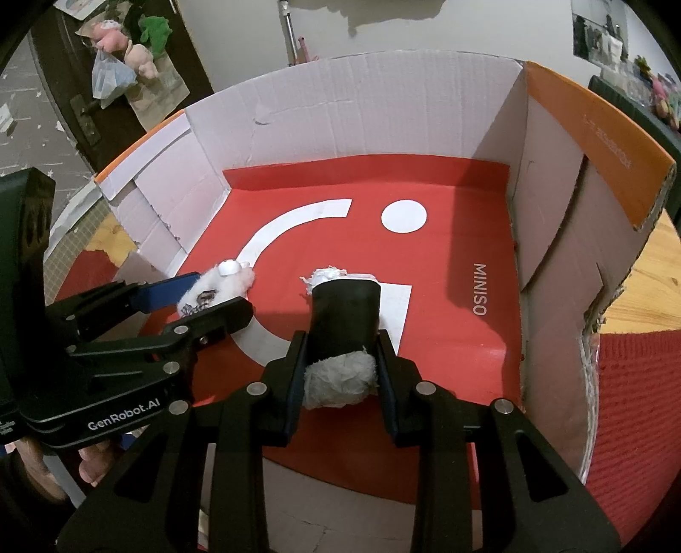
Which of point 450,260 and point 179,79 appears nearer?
point 450,260

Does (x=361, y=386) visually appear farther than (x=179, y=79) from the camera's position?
No

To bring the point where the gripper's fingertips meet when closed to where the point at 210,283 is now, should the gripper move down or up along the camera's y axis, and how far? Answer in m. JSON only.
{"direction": "up", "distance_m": 0.029}

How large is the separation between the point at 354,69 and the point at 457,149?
86 millimetres

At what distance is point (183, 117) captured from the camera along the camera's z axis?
0.580 ft

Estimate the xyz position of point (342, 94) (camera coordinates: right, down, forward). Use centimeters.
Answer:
(0.2, -11.9, 14.6)

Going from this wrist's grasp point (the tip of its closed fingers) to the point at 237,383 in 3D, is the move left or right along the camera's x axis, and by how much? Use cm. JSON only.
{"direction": "left", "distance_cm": 5.8}

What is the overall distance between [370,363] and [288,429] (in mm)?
43

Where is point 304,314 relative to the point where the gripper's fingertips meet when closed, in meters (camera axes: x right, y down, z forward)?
(-0.021, -0.012, 0.020)

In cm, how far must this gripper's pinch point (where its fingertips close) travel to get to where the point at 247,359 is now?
5.6

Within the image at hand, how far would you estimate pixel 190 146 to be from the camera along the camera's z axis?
0.196m

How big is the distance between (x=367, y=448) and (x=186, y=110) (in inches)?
11.22

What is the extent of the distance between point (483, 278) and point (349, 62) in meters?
0.156

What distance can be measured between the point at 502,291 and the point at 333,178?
151 mm

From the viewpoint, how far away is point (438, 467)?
0.044 meters

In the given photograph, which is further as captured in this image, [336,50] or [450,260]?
[336,50]

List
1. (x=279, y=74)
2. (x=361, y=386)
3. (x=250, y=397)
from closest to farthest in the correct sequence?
(x=250, y=397) < (x=361, y=386) < (x=279, y=74)

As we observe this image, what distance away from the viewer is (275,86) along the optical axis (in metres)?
0.153

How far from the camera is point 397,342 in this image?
12.6 cm

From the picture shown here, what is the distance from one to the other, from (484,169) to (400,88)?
0.080 m

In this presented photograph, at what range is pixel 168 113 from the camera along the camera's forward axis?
0.898 metres

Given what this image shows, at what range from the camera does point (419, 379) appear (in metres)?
0.082

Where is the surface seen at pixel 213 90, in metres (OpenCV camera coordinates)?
(-0.725, -1.050, 1.109)

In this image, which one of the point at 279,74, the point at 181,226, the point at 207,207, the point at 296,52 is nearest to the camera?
the point at 279,74

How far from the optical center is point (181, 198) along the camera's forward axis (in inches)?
7.93

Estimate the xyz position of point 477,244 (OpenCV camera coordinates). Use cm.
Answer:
(8.6, -1.7, 14.7)

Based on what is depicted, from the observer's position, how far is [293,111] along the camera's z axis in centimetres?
16.7
